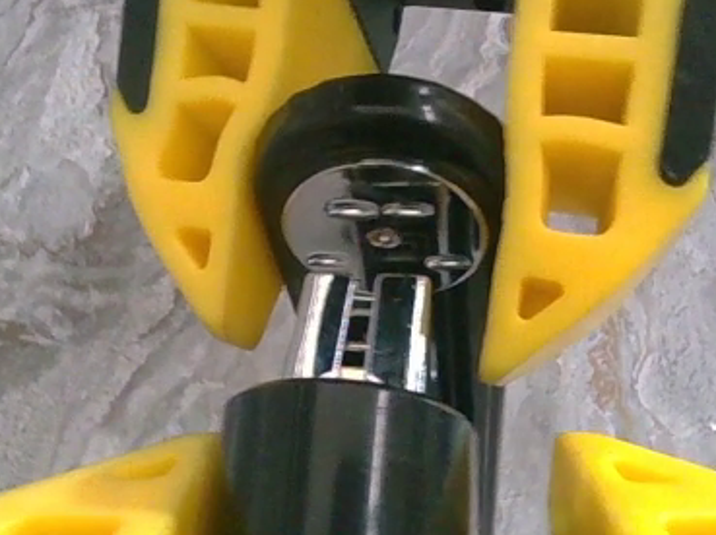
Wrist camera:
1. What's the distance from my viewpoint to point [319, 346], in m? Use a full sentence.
From the viewpoint of this photo, point [319, 346] is 0.090 m away.
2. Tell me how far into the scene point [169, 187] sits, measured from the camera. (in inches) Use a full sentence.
Point [169, 187] sits 4.2 in from the camera.
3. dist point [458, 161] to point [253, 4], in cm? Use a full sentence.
The Euclidean distance from point [458, 161] to point [253, 4] measures 4.3 cm.
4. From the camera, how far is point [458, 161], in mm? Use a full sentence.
The camera sees point [458, 161] at a depth of 94 mm.
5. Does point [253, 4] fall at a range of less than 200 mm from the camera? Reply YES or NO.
YES
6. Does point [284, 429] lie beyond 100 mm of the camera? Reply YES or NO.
NO
